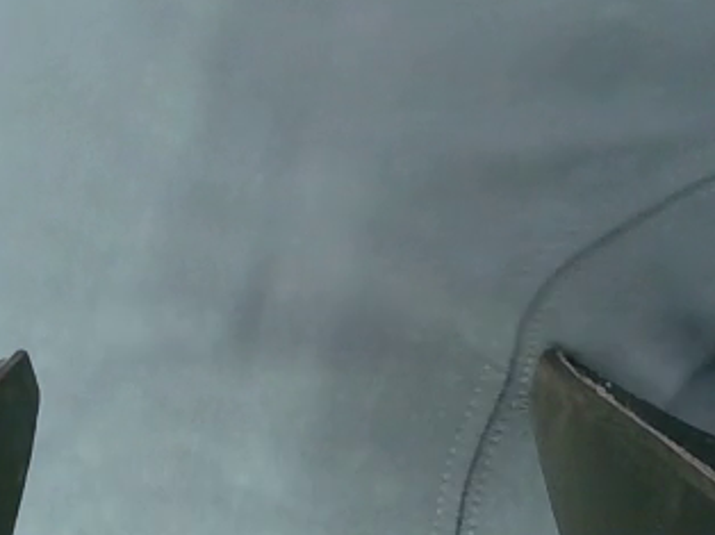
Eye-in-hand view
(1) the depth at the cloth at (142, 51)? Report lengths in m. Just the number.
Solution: 0.187
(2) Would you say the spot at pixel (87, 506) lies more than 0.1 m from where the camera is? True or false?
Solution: True
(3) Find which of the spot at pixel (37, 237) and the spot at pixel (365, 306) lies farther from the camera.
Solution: spot at pixel (37, 237)
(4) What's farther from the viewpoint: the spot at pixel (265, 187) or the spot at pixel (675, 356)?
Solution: spot at pixel (265, 187)
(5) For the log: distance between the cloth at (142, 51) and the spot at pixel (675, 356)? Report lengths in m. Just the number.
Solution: 0.121
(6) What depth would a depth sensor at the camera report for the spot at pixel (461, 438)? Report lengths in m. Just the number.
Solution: 0.162
